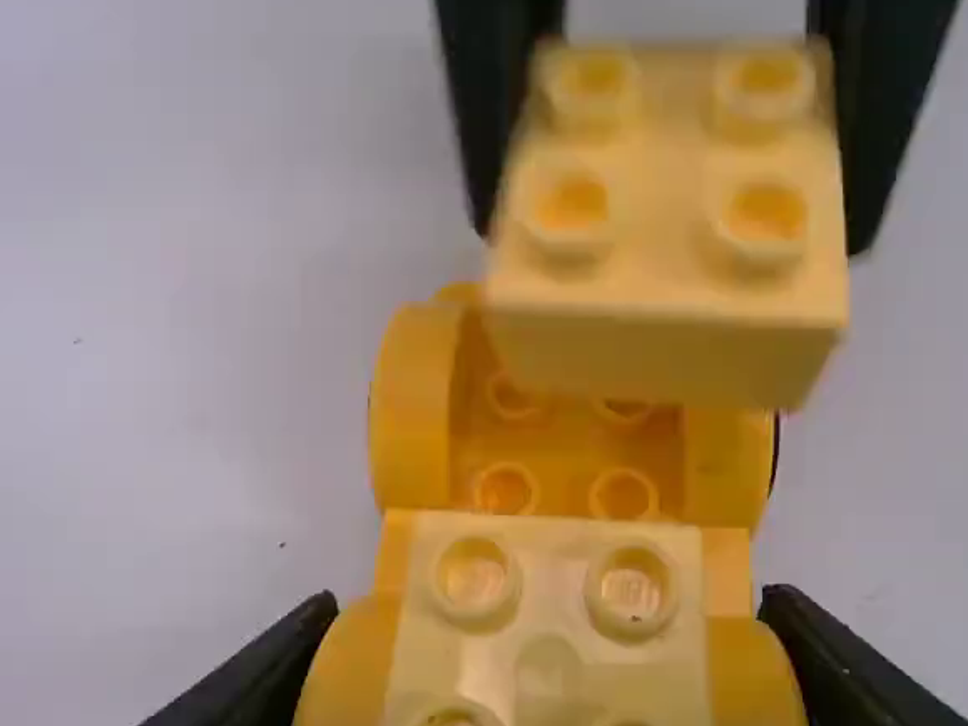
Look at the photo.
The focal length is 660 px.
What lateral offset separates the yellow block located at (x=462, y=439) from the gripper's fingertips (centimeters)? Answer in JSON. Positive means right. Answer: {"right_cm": -1.3}
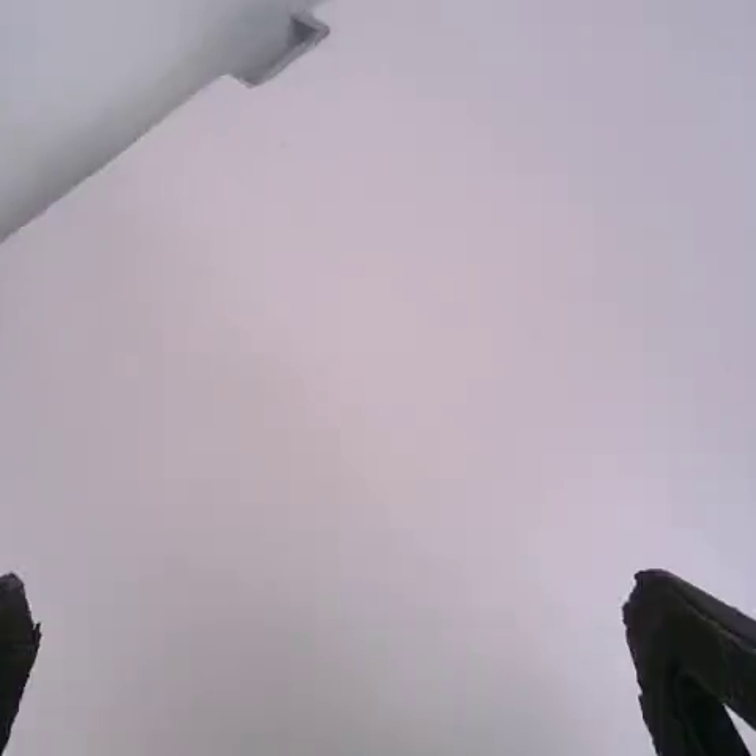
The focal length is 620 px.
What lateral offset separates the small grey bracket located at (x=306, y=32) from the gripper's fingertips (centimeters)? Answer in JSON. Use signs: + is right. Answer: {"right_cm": -1.5}
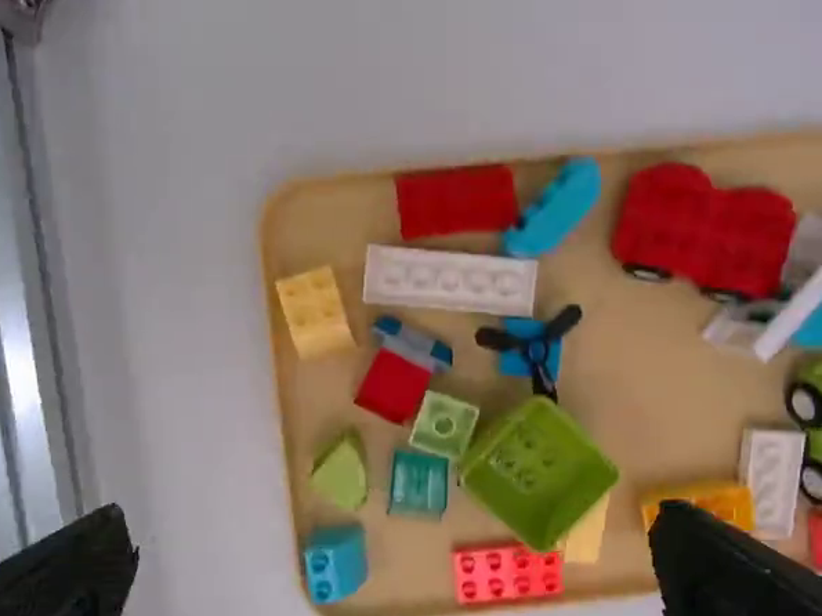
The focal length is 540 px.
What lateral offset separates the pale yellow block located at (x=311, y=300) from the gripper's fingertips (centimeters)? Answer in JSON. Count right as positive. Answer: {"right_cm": -4.5}
